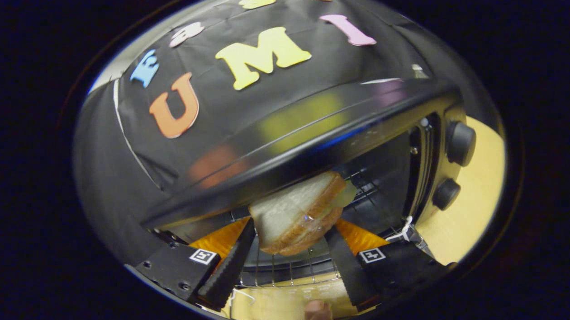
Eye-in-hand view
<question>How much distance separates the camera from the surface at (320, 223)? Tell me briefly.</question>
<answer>Somewhere near 11.6 cm.</answer>
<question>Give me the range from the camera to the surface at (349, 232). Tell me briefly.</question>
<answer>It's about 10.2 cm away.</answer>
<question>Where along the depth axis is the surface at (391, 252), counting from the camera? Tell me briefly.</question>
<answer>Close to 5.5 cm.</answer>
